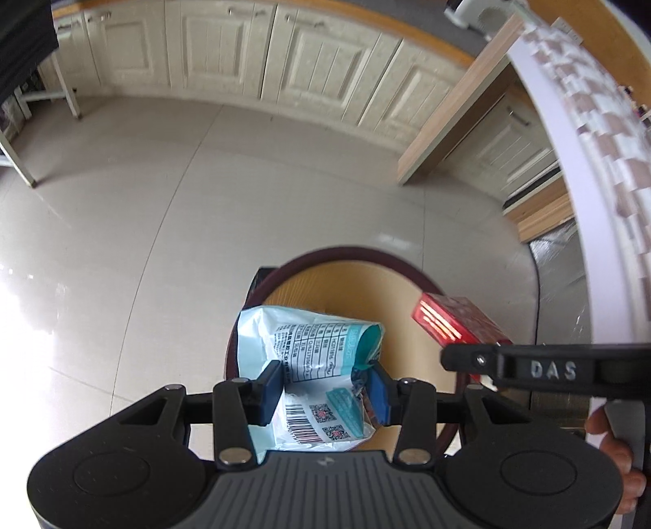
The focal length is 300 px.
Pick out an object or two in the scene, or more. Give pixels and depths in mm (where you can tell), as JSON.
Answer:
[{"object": "crumpled pale-blue wrapper", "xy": [309, 366], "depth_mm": 141}, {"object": "checkered tablecloth", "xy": [602, 134]}, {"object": "pale tiled floor", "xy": [122, 204], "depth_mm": 721}, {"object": "round bin", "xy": [407, 269], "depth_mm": 305}]

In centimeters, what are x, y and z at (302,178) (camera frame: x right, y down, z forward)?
(-6.9, -36.5, 88.3)

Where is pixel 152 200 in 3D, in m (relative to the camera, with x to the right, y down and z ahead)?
(-0.499, -0.281, 0.748)

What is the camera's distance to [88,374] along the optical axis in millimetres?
593

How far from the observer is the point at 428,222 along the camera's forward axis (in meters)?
0.963

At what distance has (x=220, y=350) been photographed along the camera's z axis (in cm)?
70.5

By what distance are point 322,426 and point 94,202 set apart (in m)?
0.961

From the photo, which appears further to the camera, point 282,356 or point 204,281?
point 204,281

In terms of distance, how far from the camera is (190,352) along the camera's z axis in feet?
2.246

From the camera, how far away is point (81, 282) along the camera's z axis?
641 mm

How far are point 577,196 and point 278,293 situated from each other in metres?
0.376

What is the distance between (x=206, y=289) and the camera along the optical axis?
0.733 metres

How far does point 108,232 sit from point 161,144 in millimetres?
338

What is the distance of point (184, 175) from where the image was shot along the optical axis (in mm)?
791

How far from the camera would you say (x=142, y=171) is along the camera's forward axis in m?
0.758

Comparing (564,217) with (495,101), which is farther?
(564,217)

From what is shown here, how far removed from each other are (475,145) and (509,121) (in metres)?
0.170

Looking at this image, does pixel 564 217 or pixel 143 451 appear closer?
pixel 143 451
